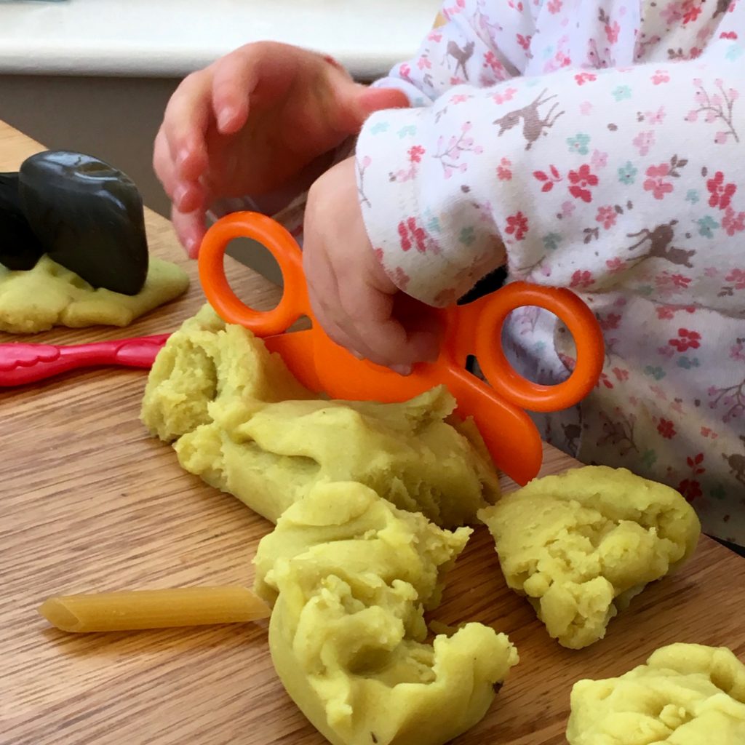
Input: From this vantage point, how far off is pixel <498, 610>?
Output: The camera is 33.5 centimetres from pixel <498, 610>.
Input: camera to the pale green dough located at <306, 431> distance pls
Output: I'd say 34.4 centimetres.
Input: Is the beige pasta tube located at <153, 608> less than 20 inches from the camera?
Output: Yes.
